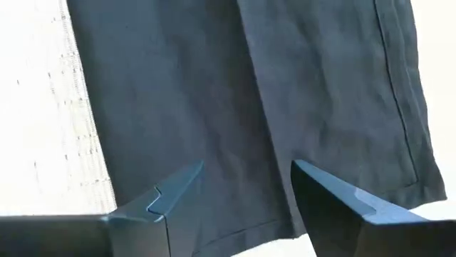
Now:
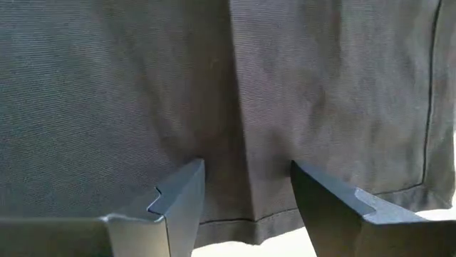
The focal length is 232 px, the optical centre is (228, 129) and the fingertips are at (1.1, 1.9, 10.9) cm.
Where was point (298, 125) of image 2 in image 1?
[311, 143]
